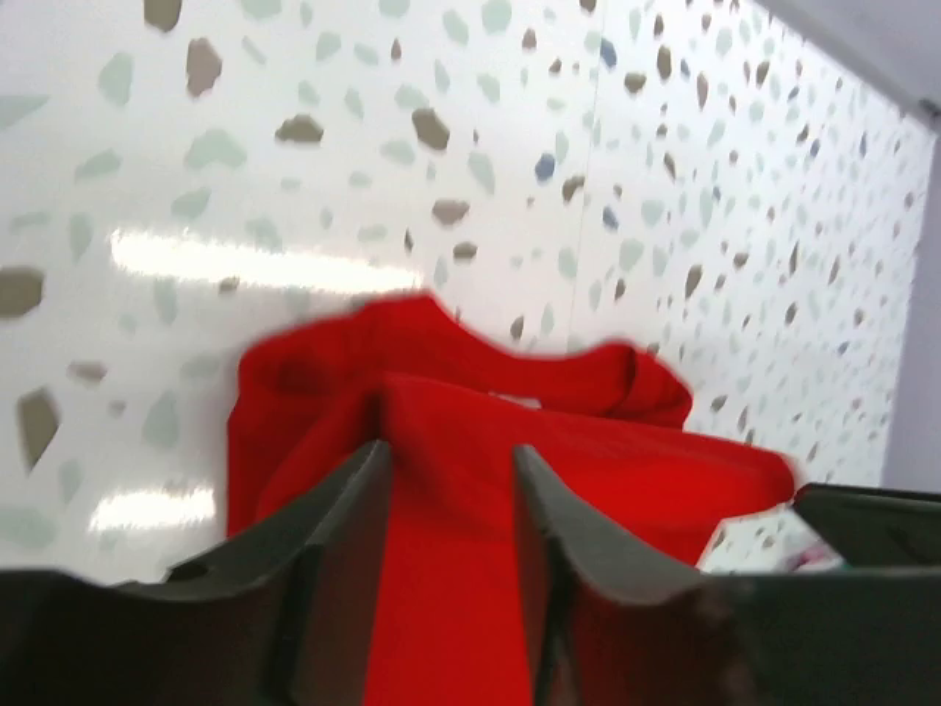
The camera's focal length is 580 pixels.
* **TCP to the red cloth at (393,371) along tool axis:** 9 cm
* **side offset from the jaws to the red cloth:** left: 3 cm
